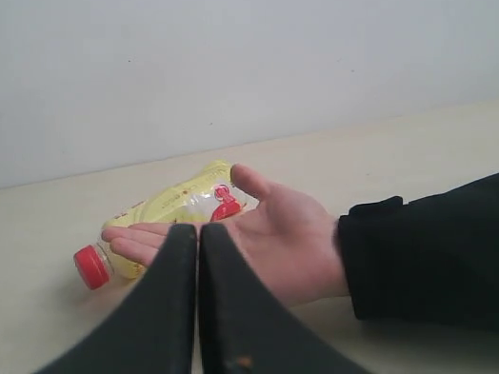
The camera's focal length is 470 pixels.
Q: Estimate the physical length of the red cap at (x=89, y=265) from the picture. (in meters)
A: 0.039
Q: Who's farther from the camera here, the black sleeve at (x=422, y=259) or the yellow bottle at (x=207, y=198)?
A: yellow bottle
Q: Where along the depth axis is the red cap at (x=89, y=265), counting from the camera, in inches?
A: 17.0
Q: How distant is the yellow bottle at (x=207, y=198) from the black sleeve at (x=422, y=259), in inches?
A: 9.8
